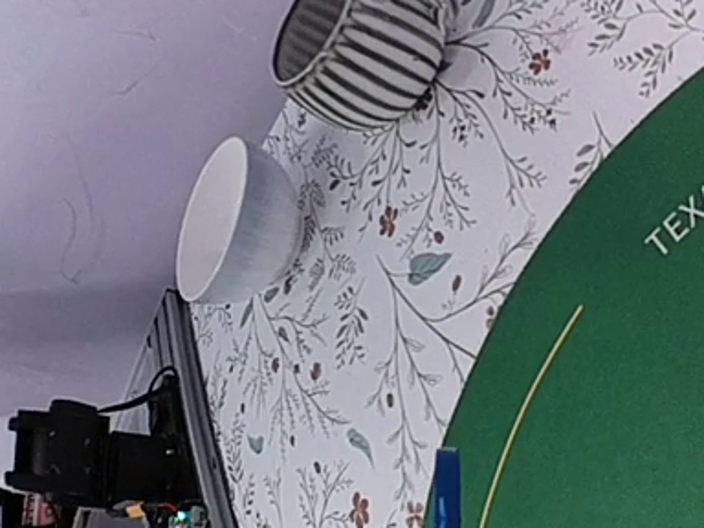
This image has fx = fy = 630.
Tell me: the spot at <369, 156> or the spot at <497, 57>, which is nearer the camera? In this photo, of the spot at <369, 156> and the spot at <497, 57>, the one closer to the camera is the spot at <497, 57>.
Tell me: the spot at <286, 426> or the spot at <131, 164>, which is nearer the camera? In this photo, of the spot at <286, 426> and the spot at <131, 164>, the one closer to the camera is the spot at <286, 426>.
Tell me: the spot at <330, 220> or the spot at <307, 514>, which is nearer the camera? In this photo, of the spot at <330, 220> and the spot at <307, 514>, the one closer to the camera is the spot at <307, 514>.
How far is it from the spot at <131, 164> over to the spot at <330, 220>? The estimated distance from the spot at <330, 220> to the spot at <131, 164> is 0.288 m.
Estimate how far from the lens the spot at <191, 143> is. From where the picture was taken, the spot at <191, 143> is about 0.609 m away.
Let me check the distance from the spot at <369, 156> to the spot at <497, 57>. As the crow flies, the spot at <369, 156> to the spot at <497, 57> is 0.112 m.
